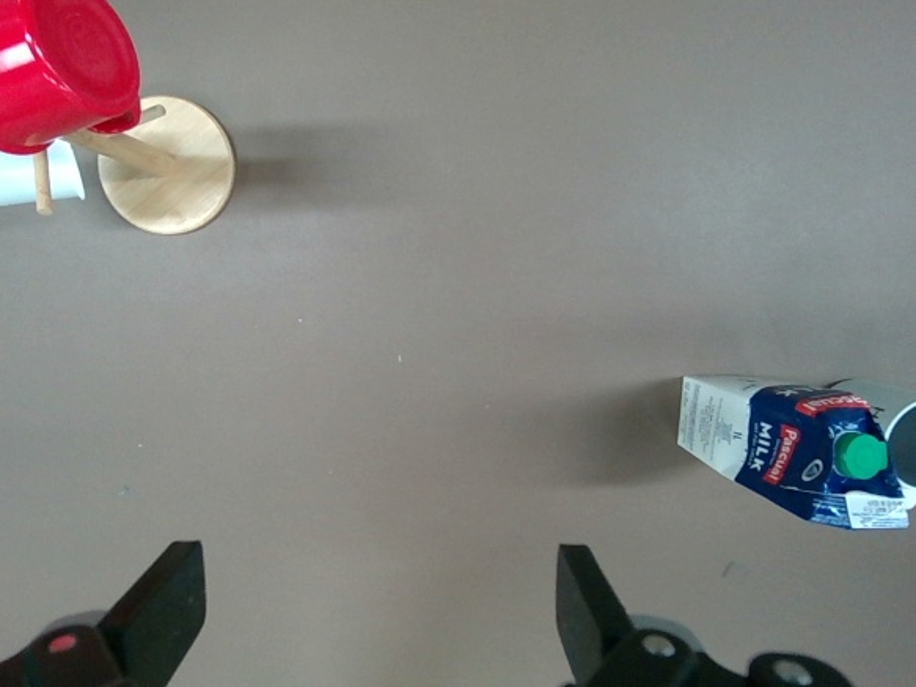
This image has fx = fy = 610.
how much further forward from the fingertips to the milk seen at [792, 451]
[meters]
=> 0.274 m ahead.
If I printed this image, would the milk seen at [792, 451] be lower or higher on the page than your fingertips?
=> The milk seen at [792, 451] is higher in the image.
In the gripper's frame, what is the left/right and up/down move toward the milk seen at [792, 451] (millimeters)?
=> Go 282 mm to the right and 35 mm down.
